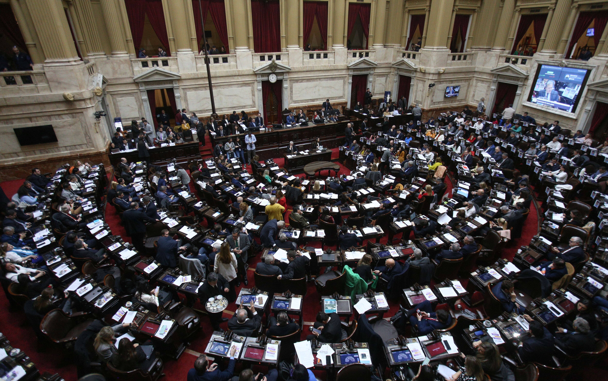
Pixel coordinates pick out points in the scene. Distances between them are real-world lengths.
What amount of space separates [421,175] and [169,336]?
35.5 feet

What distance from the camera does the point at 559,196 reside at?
10.4 metres

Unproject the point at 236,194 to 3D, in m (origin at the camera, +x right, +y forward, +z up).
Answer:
(-2.46, 11.31, -0.16)

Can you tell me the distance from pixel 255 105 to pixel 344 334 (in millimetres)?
16699

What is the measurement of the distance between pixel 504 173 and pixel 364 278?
881cm

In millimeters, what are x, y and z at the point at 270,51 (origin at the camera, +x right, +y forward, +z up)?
(-2160, 20172, 9099)

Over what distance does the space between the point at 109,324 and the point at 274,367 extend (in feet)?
12.2

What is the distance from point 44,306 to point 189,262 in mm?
2708

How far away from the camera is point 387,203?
34.9 ft

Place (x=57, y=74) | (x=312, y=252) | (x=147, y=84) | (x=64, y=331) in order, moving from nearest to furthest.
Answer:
1. (x=64, y=331)
2. (x=312, y=252)
3. (x=57, y=74)
4. (x=147, y=84)

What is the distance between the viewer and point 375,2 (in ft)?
69.4

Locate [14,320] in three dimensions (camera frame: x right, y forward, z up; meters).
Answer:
(-6.75, 7.18, -3.03)

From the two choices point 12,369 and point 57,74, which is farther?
point 57,74

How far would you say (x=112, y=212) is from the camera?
12102mm

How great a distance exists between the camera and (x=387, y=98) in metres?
23.0

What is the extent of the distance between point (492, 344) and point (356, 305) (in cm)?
246

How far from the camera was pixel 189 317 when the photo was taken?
6570 mm

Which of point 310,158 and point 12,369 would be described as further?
point 310,158

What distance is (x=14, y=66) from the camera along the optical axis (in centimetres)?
1422

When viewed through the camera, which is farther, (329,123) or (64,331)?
(329,123)

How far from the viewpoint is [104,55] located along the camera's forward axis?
1595 cm

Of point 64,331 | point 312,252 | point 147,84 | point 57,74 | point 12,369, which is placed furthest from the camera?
point 147,84

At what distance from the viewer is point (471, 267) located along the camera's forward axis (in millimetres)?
8398
